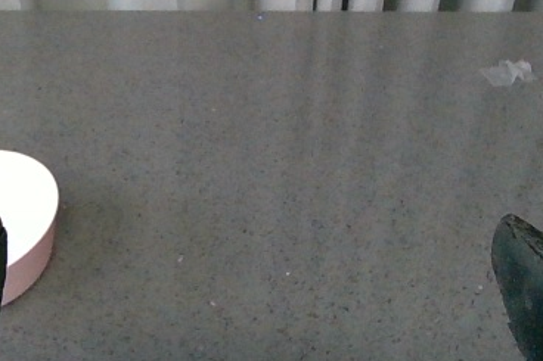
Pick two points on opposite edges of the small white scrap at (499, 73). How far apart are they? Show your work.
Physical span ≈ 5.2 cm
Edges: (481, 73), (533, 73)
Span in the image = 533 - 481 = 52 px
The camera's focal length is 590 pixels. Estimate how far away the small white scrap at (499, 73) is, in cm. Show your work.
Depth = focal length · physical span / span in the image = 590 · 5.2 / 52 = 59.0 cm
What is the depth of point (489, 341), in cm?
34.0
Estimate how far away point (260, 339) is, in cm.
34.3
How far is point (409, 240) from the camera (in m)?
0.405
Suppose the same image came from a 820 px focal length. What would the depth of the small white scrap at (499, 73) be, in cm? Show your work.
Depth = focal length · physical span / span in the image = 820 · 5.2 / 52 = 82.0 cm
